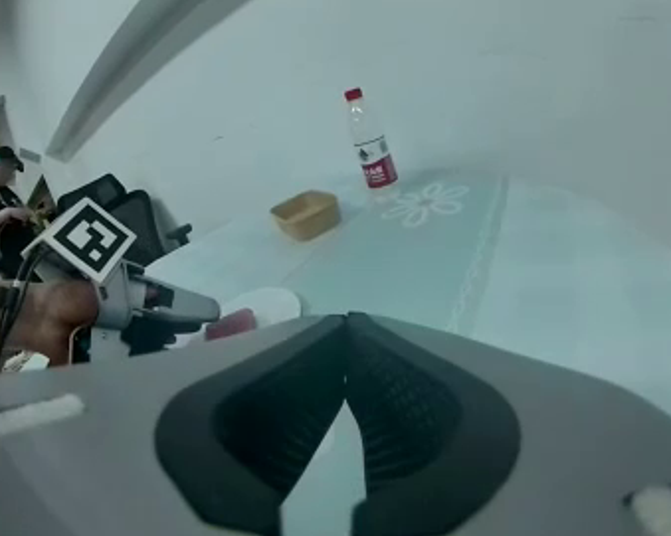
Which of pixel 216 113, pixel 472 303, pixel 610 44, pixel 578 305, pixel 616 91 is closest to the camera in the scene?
pixel 578 305

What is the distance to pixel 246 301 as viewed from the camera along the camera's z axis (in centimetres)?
42.6

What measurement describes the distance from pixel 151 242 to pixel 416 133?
1.333m

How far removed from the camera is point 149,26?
779 mm

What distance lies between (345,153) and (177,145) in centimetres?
81.2

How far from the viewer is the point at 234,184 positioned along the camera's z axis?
106.8cm

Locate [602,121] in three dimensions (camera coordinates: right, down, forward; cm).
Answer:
(55.8, -26.2, 43.3)

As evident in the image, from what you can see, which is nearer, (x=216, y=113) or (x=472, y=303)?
(x=472, y=303)

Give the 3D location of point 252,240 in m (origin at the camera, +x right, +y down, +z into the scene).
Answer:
(-0.187, -0.058, 0.668)

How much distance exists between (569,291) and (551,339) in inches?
2.26

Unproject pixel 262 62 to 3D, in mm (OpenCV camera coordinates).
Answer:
(-224, -579, 711)

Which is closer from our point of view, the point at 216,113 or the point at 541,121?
the point at 541,121

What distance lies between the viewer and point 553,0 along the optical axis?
336 mm

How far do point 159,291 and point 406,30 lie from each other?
0.671 metres

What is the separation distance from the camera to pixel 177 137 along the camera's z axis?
3.574 feet

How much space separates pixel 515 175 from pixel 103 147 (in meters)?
2.171

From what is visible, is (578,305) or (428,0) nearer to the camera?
(578,305)

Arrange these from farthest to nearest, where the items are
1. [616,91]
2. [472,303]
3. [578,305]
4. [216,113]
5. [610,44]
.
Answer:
[216,113] > [616,91] > [610,44] > [472,303] > [578,305]

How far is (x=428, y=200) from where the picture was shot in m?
0.510

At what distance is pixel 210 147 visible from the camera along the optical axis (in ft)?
3.336

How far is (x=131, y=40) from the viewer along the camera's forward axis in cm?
83.0

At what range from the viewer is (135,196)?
1.344m

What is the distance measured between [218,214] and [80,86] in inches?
39.17
